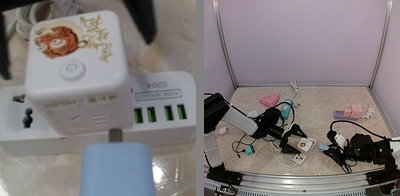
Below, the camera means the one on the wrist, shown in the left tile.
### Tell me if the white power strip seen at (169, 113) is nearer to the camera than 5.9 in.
No

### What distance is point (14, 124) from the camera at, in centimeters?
About 19.8 cm

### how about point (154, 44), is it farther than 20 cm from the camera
Yes

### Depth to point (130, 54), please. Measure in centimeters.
About 25.9 cm

